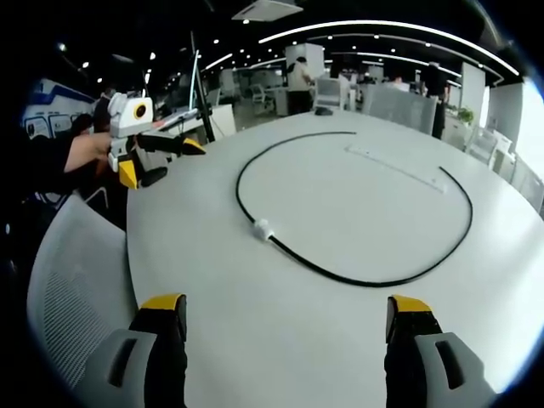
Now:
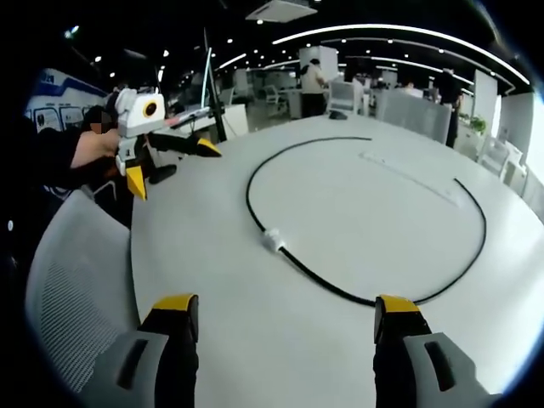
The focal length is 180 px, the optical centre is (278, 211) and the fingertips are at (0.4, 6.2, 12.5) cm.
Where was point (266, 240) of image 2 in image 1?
[257, 230]
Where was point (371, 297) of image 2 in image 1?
[362, 278]
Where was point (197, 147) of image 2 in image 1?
[183, 145]
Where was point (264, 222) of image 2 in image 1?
[254, 214]
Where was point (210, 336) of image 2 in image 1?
[202, 335]
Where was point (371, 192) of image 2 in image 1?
[356, 183]
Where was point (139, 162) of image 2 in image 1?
[131, 158]
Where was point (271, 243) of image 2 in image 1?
[261, 233]
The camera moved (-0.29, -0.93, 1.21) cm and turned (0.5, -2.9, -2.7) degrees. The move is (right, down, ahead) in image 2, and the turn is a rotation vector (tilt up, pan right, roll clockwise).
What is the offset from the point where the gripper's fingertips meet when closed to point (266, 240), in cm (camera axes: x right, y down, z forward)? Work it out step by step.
In image 1: (257, 230)
Lens distortion: small
Without the rotation = (257, 230) rotated by (-0.5, 2.9, 2.7) degrees = (265, 231)
Disparity in y = 231 - 240 = -9 px, too small to triangulate
Depth ≈ 24.1 cm
Right of the camera = (x - centre x) · depth / focal length = (266 - 278) · 24.1 / 180 = -1.6 cm
Down from the camera = (y - centre y) · depth / focal length = (240 - 211) · 24.1 / 180 = 3.9 cm
From the fingertips = (right, down, depth) - fingertips = (-1.6, 3.9, 24.1) - (0.4, 6.2, 12.5) = (-2.0, -2.3, 11.6) cm
Between the fingers? no
